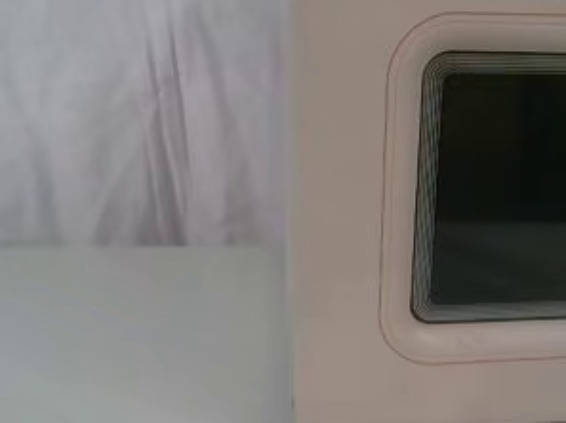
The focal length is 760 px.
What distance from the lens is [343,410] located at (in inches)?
14.15

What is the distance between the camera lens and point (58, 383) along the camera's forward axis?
459 mm

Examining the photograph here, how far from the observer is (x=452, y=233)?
336 millimetres

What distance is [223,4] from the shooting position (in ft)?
2.163

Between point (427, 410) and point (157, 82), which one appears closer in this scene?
point (427, 410)

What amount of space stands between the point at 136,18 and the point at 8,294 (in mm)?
253

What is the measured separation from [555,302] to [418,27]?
0.150 m

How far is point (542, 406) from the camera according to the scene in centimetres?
36.2

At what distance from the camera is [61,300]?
1.842ft

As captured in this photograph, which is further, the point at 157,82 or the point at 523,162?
the point at 157,82

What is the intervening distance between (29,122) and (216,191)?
0.170 metres

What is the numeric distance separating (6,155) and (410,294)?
0.480m

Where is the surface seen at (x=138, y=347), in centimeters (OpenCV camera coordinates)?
(-9.0, 8.7, 49.3)

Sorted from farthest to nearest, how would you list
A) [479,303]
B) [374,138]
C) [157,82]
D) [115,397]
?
[157,82]
[115,397]
[479,303]
[374,138]

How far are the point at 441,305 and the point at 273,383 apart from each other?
0.137 m

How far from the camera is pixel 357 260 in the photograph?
0.331 metres

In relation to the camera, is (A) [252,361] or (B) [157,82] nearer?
(A) [252,361]

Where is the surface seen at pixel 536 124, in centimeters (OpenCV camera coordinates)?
(11.0, -3.8, 31.8)

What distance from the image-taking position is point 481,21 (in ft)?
0.971

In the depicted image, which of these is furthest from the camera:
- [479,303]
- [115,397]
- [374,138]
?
[115,397]

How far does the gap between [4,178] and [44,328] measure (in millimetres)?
237

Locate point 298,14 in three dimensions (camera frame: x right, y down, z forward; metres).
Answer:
(0.007, -0.075, 0.293)

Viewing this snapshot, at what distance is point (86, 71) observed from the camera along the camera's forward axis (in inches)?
26.82
